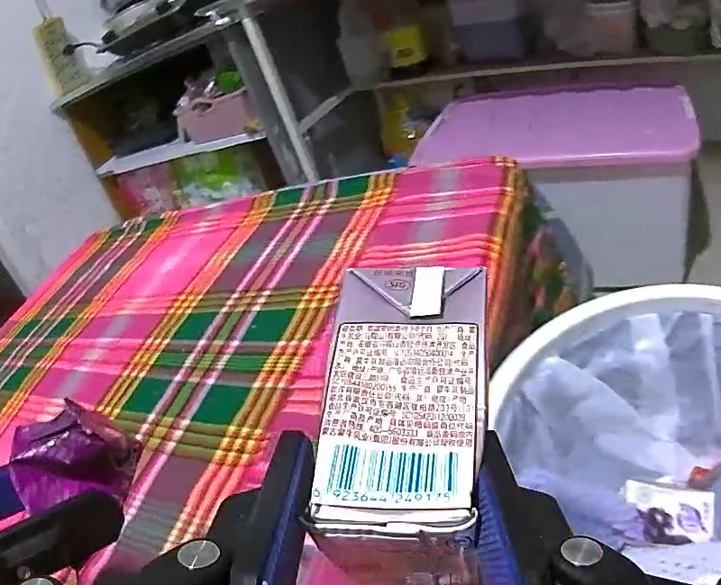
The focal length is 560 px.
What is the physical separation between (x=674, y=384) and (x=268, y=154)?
114.3 centimetres

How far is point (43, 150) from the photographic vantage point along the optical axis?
4.508 ft

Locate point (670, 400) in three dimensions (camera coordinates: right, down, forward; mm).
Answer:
(223, 78, 351)

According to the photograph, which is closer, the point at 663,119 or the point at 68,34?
the point at 663,119

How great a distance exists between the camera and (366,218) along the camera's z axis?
48.1cm

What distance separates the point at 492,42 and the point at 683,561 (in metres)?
1.135

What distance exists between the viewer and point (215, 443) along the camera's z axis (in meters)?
0.316

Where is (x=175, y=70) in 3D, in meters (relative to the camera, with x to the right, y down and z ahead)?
(-0.500, -0.597, 1.348)

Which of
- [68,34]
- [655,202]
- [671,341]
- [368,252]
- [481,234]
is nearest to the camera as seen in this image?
[671,341]

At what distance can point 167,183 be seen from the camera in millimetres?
1501

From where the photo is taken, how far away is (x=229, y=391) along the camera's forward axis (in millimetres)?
352

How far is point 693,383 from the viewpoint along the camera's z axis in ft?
1.113

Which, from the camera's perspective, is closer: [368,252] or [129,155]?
[368,252]

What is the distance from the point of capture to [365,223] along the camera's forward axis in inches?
18.65

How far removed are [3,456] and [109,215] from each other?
1.339 metres

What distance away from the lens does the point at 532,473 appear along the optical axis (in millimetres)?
317

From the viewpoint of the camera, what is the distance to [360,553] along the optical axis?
0.107 meters

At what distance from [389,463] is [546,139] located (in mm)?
940

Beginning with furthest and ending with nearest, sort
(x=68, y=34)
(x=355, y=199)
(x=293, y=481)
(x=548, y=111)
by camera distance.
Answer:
(x=68, y=34)
(x=548, y=111)
(x=355, y=199)
(x=293, y=481)

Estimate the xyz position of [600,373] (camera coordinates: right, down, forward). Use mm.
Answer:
(159, 54, 341)

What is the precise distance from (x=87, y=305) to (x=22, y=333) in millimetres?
104

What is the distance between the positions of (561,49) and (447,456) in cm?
119.7
